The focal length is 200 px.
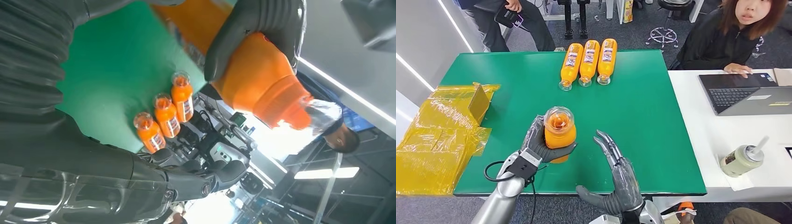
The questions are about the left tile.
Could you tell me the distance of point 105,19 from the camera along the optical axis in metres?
0.36

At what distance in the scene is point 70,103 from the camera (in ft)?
1.37

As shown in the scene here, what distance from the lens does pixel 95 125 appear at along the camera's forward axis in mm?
515
